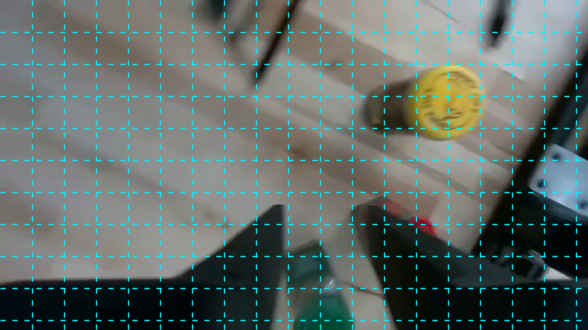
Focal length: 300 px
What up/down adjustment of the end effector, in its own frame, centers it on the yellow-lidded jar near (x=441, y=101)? Target offset 2.8 cm up.
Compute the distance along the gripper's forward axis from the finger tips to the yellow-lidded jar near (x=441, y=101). 9.6 cm.
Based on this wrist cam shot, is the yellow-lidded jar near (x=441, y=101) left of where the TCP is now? No
